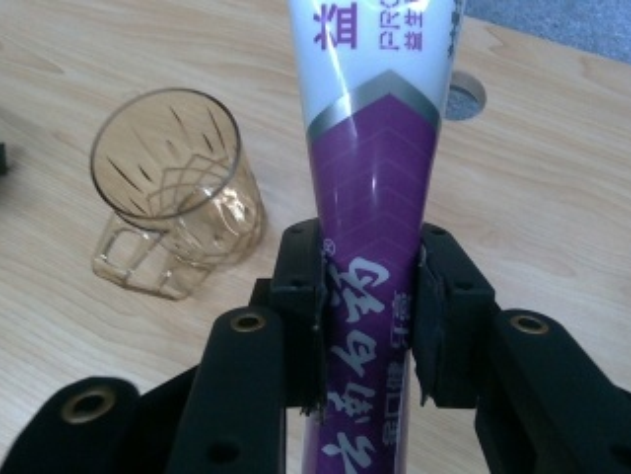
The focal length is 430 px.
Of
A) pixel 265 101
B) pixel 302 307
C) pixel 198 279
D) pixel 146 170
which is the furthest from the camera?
pixel 265 101

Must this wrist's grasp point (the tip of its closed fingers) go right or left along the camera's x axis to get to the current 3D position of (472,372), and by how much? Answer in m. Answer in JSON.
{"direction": "right", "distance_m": 0.018}

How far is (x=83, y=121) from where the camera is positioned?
35.6 centimetres

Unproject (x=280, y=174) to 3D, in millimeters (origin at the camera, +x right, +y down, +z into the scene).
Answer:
(-26, -47, 323)

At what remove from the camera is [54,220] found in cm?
32.2

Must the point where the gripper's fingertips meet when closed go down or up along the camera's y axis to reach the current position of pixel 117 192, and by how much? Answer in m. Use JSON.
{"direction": "up", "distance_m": 0.031}

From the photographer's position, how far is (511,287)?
0.28m

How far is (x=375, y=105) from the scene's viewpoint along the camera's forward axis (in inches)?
3.04

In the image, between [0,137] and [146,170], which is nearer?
[146,170]

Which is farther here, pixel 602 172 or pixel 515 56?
pixel 515 56

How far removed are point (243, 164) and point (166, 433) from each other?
0.570 feet

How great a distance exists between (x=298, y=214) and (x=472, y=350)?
0.789 ft

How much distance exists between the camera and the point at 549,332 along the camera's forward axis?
2.66 inches

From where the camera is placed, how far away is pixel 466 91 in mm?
357

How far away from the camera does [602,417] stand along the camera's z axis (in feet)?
0.17

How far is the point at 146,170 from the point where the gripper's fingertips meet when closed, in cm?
19.9

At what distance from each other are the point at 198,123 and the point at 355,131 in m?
0.20

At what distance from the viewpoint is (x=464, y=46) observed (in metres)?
0.36

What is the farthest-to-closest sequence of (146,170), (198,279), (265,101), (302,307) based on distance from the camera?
(265,101) > (198,279) > (146,170) > (302,307)

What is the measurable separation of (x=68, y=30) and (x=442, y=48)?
43.7 centimetres

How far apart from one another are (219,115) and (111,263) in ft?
0.46

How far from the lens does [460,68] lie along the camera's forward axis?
35.1 centimetres

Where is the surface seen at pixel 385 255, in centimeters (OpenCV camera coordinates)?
(1.4, 0.4, 8.4)

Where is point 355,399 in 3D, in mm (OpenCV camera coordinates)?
(9, 34, 90)

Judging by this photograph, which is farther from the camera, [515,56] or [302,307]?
[515,56]

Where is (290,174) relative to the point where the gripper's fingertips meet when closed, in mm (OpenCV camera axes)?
(-29, -53, 211)

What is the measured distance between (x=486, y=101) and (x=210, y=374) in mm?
340
